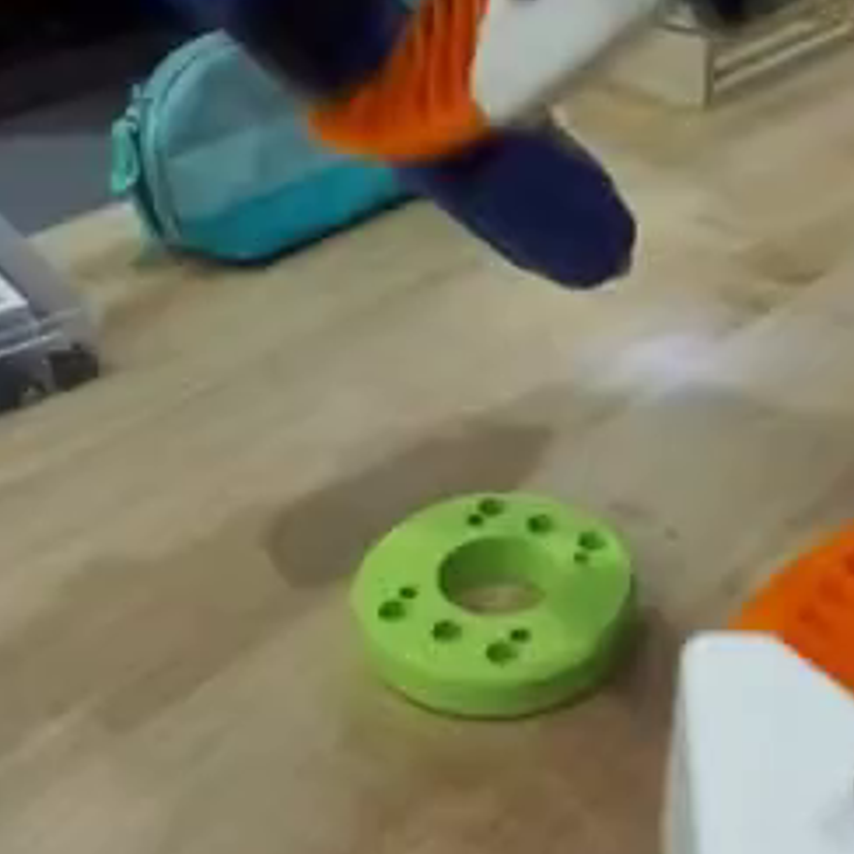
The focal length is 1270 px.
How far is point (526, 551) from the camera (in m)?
0.421
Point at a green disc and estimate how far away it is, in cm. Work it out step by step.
Pixel: (495, 593)
Endpoints: (355, 605), (631, 605)
Size in the image = 631 - 355 = 276 px
True size ~ 8.6 cm
Distance from the camera = focal length * true size / size in the image = 1270 * 8.6 / 276 = 39.6 cm
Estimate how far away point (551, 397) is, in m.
0.523
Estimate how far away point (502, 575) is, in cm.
42.6
